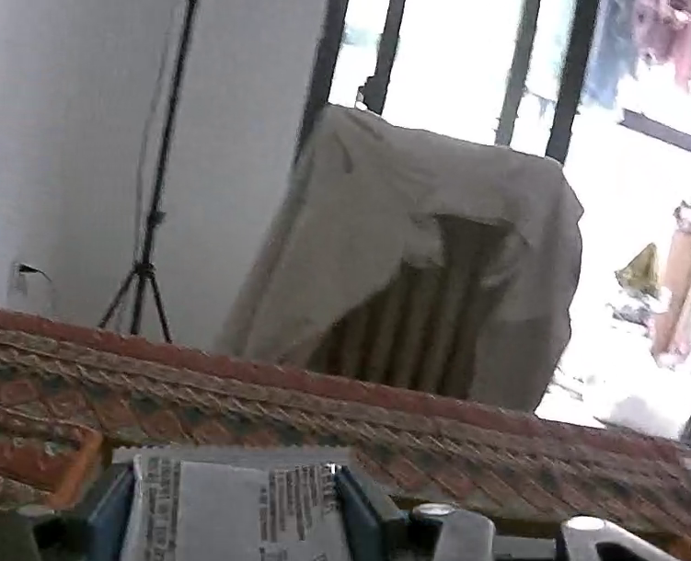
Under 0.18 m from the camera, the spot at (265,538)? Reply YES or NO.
YES
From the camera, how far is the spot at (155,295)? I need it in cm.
173.7 cm
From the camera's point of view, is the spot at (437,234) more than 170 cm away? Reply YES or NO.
NO
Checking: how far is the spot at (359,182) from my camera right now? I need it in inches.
44.4 in
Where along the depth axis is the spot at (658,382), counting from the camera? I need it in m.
3.238 m
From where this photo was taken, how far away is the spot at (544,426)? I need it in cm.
62.8 cm
